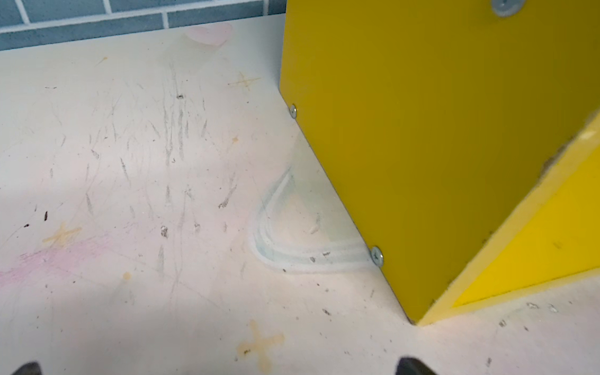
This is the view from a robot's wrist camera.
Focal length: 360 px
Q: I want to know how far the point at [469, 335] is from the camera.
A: 0.205 m
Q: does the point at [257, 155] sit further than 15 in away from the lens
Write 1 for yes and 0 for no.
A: 0
